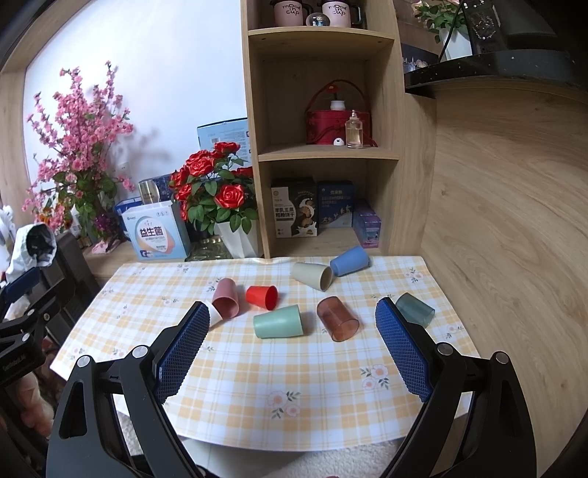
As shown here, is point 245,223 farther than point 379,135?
No

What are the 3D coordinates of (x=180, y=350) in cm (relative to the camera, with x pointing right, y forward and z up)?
(-4.6, 8.0, -4.4)

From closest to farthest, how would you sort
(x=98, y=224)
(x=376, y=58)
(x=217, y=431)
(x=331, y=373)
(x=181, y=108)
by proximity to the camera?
(x=217, y=431) → (x=331, y=373) → (x=376, y=58) → (x=181, y=108) → (x=98, y=224)

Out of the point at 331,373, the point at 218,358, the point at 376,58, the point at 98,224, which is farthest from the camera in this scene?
the point at 98,224

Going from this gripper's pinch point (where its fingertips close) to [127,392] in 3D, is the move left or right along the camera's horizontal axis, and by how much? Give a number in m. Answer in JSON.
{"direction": "left", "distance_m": 0.054}

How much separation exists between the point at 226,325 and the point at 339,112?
75.7cm

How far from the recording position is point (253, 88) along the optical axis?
51.2cm

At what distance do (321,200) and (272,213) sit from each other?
8.34 inches

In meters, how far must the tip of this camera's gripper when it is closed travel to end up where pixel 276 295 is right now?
0.47

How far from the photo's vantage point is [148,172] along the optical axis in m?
0.96

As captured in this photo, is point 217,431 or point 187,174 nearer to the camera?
point 217,431

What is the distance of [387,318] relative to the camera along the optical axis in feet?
0.32

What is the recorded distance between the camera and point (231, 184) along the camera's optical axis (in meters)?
0.61

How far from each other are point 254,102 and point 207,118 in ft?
1.50

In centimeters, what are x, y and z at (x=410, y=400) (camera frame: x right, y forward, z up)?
(23.3, 31.6, -30.1)

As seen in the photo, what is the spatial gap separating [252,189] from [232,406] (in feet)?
1.90

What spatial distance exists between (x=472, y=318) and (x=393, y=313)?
0.54m

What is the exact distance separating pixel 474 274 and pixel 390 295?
248 millimetres

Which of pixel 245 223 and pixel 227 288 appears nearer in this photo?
pixel 227 288

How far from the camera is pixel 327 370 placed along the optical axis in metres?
0.41

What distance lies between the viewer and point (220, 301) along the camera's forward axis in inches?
22.44

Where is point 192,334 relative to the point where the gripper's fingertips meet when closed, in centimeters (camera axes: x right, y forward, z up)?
(-4.6, -3.7, -0.5)

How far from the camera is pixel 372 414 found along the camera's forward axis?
310 mm

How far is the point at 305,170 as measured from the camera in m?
0.94

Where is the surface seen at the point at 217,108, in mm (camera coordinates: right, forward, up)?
(-316, 824, 591)

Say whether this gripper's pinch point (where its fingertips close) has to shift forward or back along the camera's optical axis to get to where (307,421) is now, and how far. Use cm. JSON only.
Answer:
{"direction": "forward", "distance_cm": 18.6}

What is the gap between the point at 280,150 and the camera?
2.079 feet
